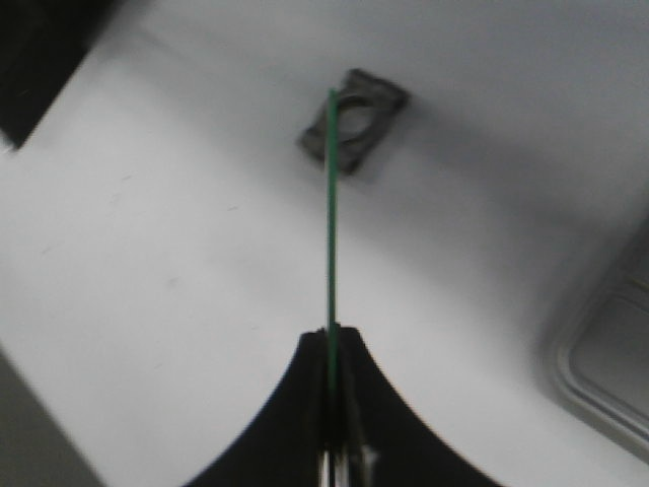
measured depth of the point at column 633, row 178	0.223m
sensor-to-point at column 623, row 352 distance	0.206m
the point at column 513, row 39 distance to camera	0.262m
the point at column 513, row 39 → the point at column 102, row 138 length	0.277m
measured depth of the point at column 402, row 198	0.262m
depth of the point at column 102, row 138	0.361m
